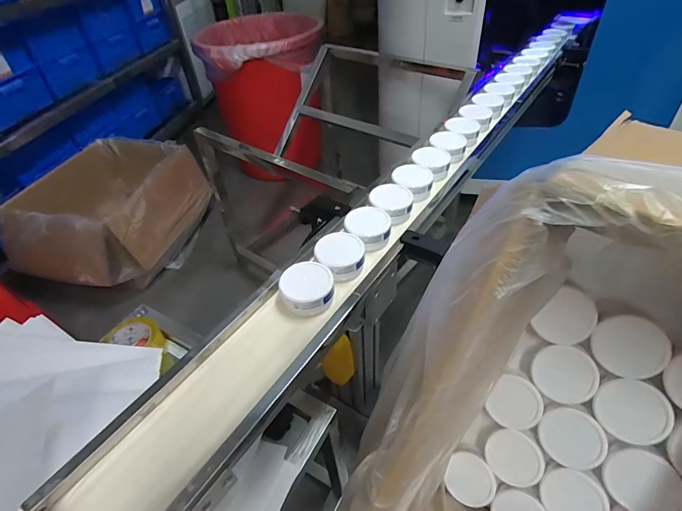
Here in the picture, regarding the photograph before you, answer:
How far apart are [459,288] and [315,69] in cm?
123.9

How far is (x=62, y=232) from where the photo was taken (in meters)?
1.14

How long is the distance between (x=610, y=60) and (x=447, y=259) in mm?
1162

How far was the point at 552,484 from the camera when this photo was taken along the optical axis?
0.51m

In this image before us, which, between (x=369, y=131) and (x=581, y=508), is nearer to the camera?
(x=581, y=508)

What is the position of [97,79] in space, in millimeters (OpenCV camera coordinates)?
(-1012, -734, 1607)

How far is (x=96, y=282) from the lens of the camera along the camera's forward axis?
1.29 metres

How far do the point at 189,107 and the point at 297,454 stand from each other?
7.332 feet

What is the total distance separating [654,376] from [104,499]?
620 mm

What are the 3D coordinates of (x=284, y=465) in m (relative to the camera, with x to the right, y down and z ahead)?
(-0.081, 0.301, 0.551)

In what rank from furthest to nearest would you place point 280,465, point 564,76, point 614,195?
point 564,76, point 280,465, point 614,195

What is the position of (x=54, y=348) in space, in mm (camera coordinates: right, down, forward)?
(-493, 160, 663)

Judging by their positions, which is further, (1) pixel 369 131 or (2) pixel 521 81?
(1) pixel 369 131

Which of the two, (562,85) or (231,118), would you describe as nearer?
(562,85)

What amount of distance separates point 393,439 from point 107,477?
310 millimetres

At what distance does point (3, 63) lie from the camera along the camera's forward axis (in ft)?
4.11

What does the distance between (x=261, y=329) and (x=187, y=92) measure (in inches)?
85.39

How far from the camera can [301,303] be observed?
20.67 inches

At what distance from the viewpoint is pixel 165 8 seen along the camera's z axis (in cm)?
198.7

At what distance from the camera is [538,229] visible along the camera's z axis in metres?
0.26

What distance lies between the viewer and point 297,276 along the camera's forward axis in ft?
1.79

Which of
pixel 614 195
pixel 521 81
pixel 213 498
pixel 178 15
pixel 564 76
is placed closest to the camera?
pixel 614 195

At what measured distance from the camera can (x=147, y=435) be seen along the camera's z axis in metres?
0.44
